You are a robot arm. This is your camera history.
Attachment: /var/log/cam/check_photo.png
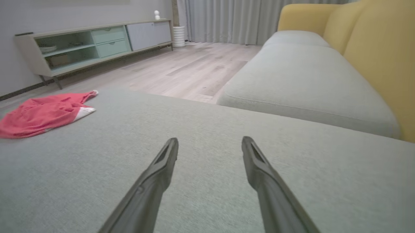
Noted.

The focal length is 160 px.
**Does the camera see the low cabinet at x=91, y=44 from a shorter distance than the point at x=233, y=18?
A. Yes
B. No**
A

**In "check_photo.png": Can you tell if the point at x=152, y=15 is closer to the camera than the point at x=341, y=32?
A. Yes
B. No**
B

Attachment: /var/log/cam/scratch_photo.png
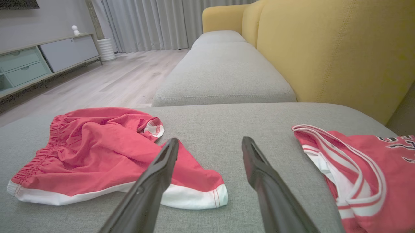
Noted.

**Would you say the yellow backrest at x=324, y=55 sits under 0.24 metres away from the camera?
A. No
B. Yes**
A

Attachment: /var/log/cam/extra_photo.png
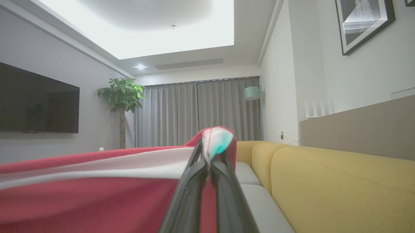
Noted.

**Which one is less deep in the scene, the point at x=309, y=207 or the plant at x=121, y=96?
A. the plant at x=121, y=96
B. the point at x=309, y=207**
B

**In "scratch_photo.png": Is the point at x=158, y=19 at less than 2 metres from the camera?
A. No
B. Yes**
A

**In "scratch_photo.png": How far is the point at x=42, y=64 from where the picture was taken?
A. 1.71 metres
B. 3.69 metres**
A

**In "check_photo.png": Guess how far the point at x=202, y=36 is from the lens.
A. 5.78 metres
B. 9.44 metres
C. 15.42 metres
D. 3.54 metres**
D

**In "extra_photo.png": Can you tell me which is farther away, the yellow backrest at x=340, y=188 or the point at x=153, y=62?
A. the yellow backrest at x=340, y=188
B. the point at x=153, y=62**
B

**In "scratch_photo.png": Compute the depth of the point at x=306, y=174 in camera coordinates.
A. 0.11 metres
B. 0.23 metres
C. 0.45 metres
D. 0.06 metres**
B

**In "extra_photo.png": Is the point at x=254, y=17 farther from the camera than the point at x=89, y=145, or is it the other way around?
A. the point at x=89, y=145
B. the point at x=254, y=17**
A

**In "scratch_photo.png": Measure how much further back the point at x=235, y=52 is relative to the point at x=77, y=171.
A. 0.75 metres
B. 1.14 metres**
A

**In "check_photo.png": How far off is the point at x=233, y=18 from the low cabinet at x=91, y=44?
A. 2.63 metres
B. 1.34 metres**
A

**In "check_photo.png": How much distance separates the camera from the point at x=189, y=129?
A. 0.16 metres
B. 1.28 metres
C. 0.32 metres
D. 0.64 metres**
C

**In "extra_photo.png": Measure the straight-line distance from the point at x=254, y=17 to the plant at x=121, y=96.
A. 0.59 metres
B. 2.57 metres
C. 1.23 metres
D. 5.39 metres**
B

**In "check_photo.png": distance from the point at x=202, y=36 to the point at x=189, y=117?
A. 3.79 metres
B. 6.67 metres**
A

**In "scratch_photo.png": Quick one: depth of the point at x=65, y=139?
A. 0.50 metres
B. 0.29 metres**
B

